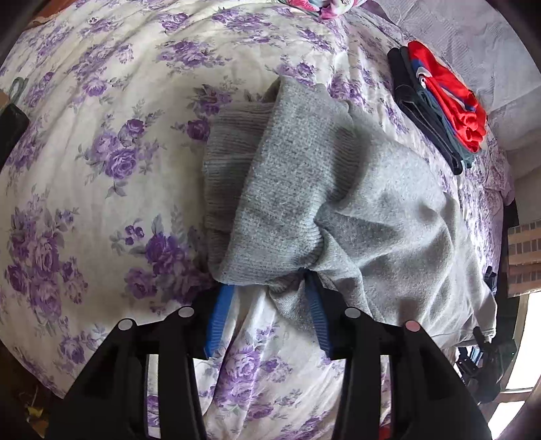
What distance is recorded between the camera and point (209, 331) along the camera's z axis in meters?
0.070

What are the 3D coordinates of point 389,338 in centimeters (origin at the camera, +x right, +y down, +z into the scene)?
(4.7, 4.5, 6.2)

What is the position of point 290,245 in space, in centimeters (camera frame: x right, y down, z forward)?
(1.0, 1.0, 9.2)

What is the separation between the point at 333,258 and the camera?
0.311 feet

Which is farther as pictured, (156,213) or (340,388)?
(340,388)

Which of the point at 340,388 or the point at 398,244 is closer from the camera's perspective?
the point at 398,244

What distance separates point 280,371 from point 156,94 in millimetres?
206

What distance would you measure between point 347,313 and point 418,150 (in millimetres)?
291

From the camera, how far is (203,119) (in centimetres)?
11.2

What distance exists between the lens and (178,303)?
92mm

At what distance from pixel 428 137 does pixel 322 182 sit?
1.137 ft

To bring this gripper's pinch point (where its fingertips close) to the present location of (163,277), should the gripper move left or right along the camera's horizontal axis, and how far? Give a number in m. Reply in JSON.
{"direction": "left", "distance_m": 0.051}

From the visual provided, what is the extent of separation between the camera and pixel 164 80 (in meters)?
0.109

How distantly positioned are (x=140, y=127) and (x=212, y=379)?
0.157m

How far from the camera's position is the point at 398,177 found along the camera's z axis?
0.089 meters

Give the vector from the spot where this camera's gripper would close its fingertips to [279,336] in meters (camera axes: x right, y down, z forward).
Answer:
(0.007, 0.041, -0.007)

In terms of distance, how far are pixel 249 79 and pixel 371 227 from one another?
134mm

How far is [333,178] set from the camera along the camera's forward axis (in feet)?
0.285

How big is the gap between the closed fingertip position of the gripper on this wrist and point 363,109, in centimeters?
21.1

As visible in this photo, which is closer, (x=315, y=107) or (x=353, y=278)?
(x=315, y=107)

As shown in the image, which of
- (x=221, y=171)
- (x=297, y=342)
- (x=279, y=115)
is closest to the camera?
(x=279, y=115)

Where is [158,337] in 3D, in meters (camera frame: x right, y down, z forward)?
(-0.042, 0.044, 0.063)

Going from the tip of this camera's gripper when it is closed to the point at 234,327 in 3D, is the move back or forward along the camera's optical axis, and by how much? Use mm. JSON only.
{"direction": "back", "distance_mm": 20}

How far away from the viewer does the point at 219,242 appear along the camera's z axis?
0.102 m

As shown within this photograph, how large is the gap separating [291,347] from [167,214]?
11.5cm

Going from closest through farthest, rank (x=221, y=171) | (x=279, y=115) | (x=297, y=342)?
(x=279, y=115) → (x=221, y=171) → (x=297, y=342)

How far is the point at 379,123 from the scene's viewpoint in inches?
8.06
